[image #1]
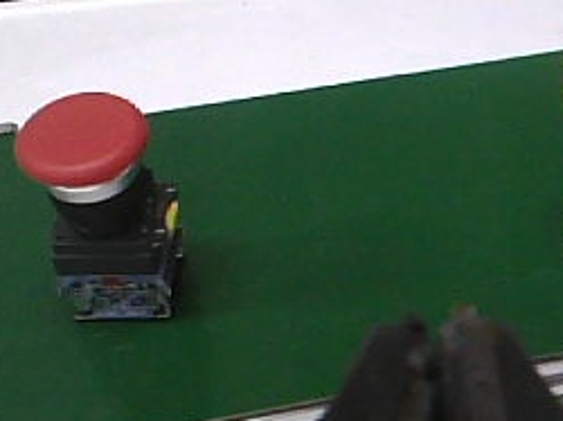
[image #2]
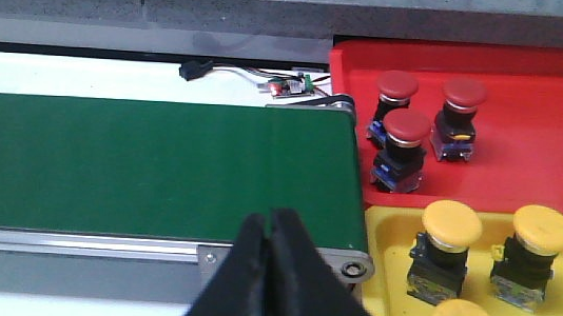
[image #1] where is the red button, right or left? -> left
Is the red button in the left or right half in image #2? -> right
